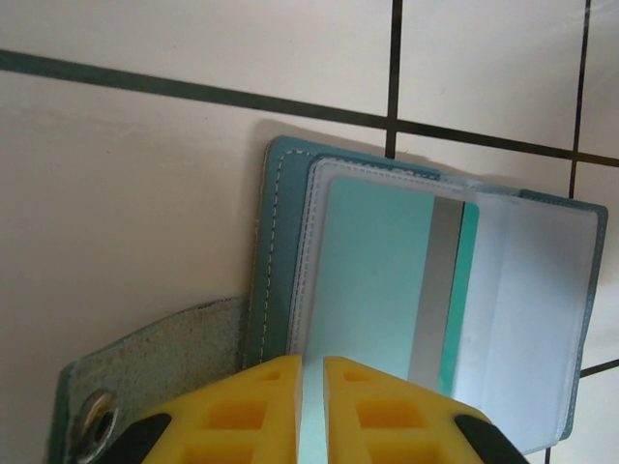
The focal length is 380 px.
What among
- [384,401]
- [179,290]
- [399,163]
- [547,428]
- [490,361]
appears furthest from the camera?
[547,428]

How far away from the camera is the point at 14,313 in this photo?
3.01 inches

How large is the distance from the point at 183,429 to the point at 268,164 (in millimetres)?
61

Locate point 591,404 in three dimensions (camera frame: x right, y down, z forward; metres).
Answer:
(0.138, 0.083, 0.185)

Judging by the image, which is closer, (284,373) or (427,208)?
(284,373)

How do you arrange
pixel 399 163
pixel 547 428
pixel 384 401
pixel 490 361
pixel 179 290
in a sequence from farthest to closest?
pixel 547 428
pixel 490 361
pixel 399 163
pixel 179 290
pixel 384 401

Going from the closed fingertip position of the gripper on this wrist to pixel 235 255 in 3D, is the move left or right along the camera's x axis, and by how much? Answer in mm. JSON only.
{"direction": "left", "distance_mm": 20}

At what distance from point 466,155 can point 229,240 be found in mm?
87

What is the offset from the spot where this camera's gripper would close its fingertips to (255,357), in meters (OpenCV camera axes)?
(-0.014, -0.003, 0.002)

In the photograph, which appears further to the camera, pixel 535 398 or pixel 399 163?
pixel 535 398

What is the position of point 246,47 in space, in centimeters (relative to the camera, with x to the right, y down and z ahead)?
(-1.5, -4.6, 9.3)

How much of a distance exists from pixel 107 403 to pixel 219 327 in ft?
0.092

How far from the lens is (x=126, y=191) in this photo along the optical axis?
8.4 cm

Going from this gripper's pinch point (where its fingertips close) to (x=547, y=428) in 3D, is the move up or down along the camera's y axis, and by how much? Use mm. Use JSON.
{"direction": "down", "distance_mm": 47}

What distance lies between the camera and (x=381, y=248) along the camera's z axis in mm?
108

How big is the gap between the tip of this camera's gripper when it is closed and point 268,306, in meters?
0.020

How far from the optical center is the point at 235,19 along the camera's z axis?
0.092 m

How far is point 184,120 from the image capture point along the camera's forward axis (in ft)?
0.290

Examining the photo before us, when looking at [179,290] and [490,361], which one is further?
[490,361]

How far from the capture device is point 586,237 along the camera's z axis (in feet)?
0.518

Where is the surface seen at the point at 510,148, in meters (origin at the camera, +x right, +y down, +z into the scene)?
(0.075, -0.032, 0.141)

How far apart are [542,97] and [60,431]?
0.607ft

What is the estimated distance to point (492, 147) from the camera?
137 mm

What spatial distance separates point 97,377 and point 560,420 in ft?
0.588

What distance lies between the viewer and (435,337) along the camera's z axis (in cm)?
12.1

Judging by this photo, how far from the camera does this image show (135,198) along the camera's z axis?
8.5cm
